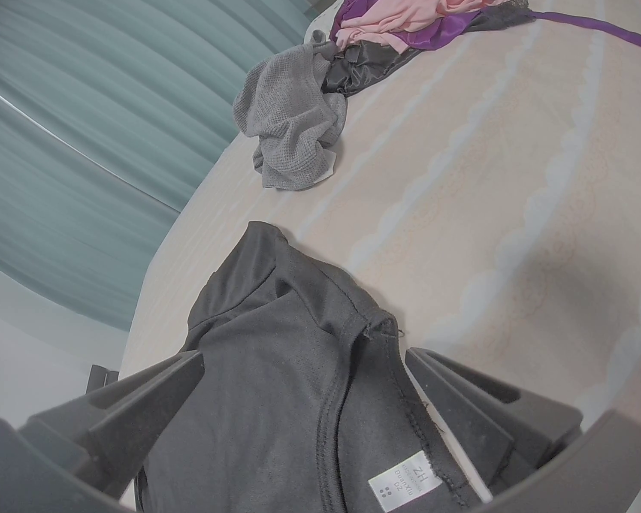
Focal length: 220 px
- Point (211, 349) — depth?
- About 22.0cm.
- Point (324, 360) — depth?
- About 13.5cm.
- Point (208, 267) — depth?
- About 35.0cm.
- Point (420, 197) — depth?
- About 14.5cm.
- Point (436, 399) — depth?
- About 7.2cm.
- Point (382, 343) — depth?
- About 11.3cm.
